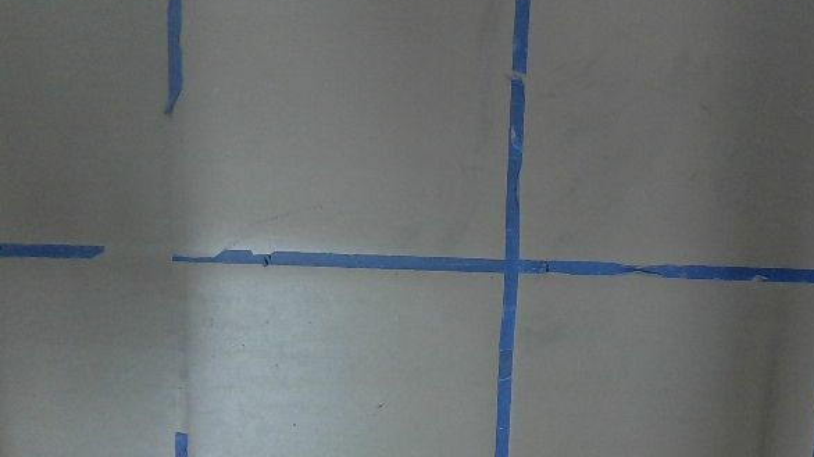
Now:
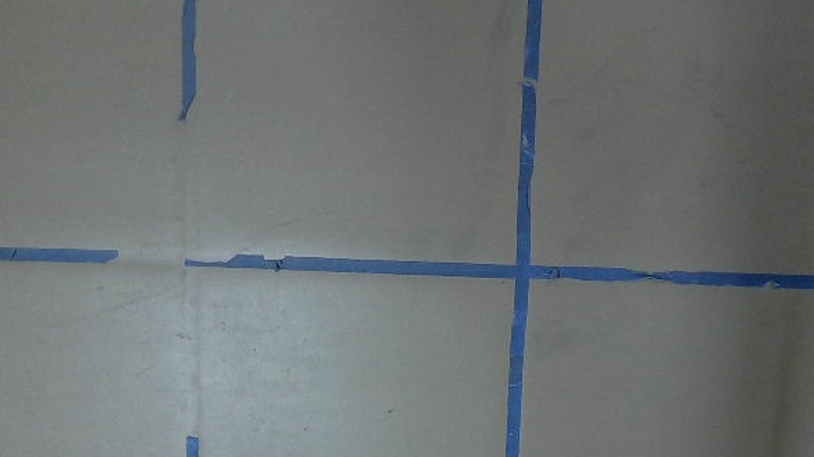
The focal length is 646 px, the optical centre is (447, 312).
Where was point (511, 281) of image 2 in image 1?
[500, 275]
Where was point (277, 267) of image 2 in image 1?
[265, 262]
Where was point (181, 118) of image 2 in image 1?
[167, 112]
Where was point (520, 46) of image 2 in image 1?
[508, 40]
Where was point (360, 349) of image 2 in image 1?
[349, 344]
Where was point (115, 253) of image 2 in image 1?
[102, 249]
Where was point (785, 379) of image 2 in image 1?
[773, 373]
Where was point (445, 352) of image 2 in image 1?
[434, 346]
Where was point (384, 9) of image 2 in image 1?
[371, 2]
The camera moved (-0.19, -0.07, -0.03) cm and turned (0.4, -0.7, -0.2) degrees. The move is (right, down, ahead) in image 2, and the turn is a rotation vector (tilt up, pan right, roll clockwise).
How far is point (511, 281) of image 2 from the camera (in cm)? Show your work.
Same point in image 1: (500, 275)
Lens distortion: small
Without the rotation = (500, 275) rotated by (-0.4, 0.7, 0.2) degrees = (508, 280)
Shift in x = 508 - 511 = -3 px, too small to triangulate
Estimated depth: about 47.1 cm
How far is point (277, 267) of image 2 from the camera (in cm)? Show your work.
Same point in image 1: (265, 262)
Lens distortion: small
Without the rotation = (265, 262) rotated by (-0.4, 0.7, 0.2) degrees = (274, 266)
Shift in x = 274 - 277 = -3 px, too small to triangulate
Estimated depth: about 47.8 cm
